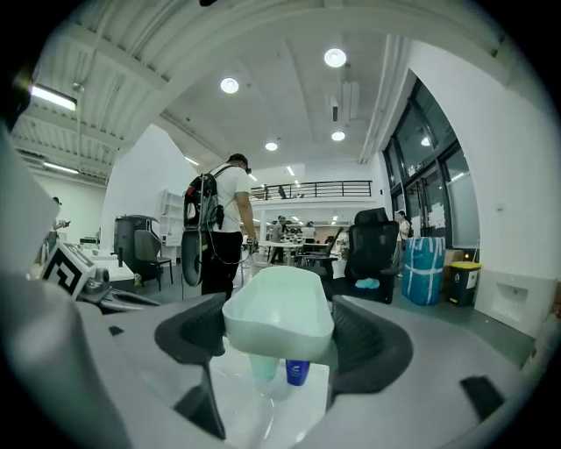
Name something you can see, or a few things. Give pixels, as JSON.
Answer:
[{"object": "small blue bottle", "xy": [297, 372]}, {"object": "greenish cup", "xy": [266, 368]}, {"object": "tub", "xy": [280, 311]}]

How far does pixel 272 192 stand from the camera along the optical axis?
6.298 metres

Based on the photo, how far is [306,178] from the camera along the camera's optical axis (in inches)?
223.22

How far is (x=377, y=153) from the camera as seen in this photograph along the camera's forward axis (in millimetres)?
3902

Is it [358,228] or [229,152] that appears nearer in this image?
[358,228]

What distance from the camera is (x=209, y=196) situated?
860 millimetres

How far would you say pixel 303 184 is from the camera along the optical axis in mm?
5631

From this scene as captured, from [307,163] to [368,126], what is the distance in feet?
9.835

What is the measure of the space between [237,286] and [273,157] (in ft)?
19.327

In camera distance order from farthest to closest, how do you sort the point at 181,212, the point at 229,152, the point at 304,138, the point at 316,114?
the point at 229,152 → the point at 304,138 → the point at 316,114 → the point at 181,212

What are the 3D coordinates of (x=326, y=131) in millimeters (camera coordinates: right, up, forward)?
(1735, 3723, 4237)

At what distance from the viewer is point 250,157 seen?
5.988 metres

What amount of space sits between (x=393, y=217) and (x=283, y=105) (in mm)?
5182

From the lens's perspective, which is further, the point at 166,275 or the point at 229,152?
the point at 229,152

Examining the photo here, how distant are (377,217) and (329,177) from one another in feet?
16.132

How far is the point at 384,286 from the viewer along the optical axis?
0.792 metres

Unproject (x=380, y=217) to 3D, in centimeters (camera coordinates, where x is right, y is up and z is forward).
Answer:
(90.5, 10.7, 103.4)

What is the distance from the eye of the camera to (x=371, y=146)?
12.619 feet
